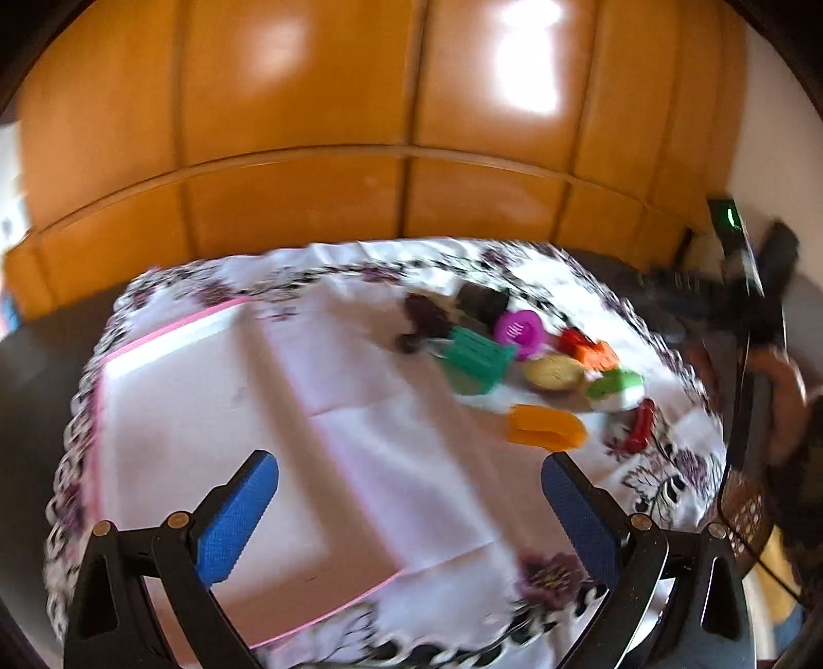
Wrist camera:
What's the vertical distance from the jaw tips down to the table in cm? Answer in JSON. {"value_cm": 8.8}
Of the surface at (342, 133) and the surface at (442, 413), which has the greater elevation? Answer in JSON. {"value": "surface at (342, 133)"}
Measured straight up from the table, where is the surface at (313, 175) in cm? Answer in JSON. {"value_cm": 10.8}
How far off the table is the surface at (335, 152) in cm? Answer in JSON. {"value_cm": 14.5}
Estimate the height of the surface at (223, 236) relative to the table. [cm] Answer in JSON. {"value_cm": 2.2}
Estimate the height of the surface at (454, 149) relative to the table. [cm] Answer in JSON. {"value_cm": 16.3}
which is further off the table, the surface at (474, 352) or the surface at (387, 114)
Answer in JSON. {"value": "surface at (387, 114)"}
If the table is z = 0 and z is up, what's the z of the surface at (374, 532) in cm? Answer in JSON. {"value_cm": 0.0}
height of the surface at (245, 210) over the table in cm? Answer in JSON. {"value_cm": 6.1}
